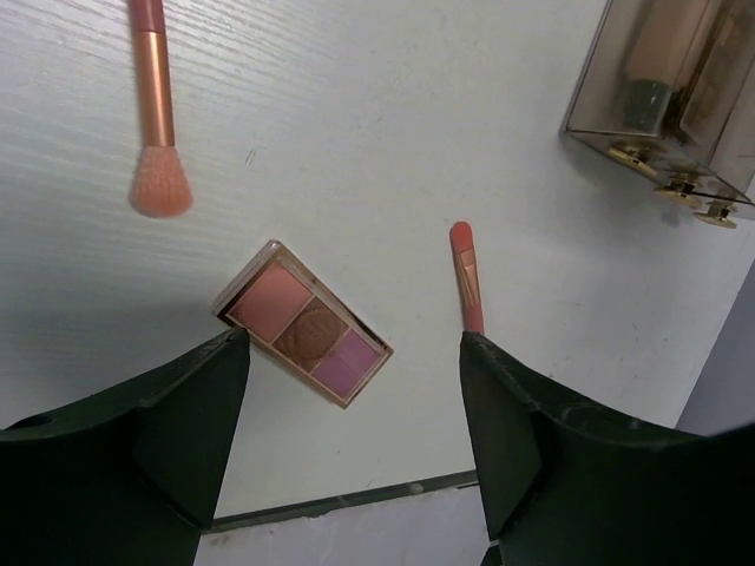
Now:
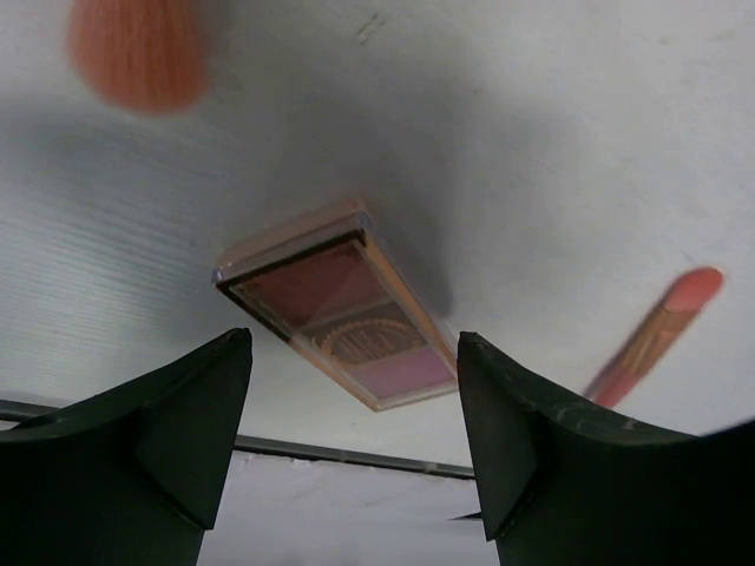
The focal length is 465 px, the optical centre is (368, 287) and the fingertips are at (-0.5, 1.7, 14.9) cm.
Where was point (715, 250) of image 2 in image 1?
[453, 211]
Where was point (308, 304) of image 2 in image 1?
[269, 315]
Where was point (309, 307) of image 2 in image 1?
[270, 317]
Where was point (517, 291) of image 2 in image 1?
[378, 272]
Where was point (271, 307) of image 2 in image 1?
[250, 325]
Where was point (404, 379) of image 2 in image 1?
[348, 366]
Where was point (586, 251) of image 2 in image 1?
[396, 234]
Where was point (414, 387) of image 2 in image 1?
[358, 372]
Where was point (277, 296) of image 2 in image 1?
[251, 315]
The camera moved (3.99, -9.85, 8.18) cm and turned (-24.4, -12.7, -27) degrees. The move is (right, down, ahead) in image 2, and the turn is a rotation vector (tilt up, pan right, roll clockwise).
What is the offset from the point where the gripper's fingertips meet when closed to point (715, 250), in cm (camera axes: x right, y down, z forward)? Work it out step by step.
Same point in image 1: (453, 211)
Lens distortion: small
With the camera's turn undone = (453, 211) rotated by (24.4, 12.7, 27) degrees = (674, 61)
Shift in y = 61 - 250 = -189 px
Pixels from centre = 61 - 287 = -226 px
Depth = (focal length * move down - pixels from centre * move ahead) / shift = (465 * (-9.85) - (-226) * 8.18) / (-189) = (-4580.25 - (-1848.68)) / (-189) = -2731.57 / (-189) = 14.5 cm
Right of the camera ≈ 11.0 cm
Down from the camera ≈ -1.2 cm
Offset = (right, down, depth) - fingertips = (11.0, -1.2, 14.5) - (-0.5, 1.7, 14.9) = (11.5, -2.9, -0.4) cm
Between the fingers? no
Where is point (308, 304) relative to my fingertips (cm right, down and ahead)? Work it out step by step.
Same point in image 1: (269, 315)
Lens distortion: small
With the camera's turn undone = (269, 315) rotated by (24.4, 12.7, 27) degrees = (414, 90)
Shift in y = 90 - 304 = -214 px
Pixels from centre = 90 - 287 = -197 px
Depth = (focal length * move down - pixels from centre * move ahead) / shift = (465 * (-9.85) - (-197) * 8.18) / (-214) = (-4580.25 - (-1611.46)) / (-214) = -2968.79 / (-214) = 13.9 cm
Right of the camera = (x - centre x) * depth / focal length = (308 - 368) * 13.9 / 465 = -1.8 cm
Down from the camera = (y - centre y) * depth / focal length = (304 - 287) * 13.9 / 465 = 0.5 cm
Offset = (right, down, depth) - fingertips = (-1.8, 0.5, 13.9) - (-0.5, 1.7, 14.9) = (-1.3, -1.2, -1.0) cm
Between the fingers? maybe
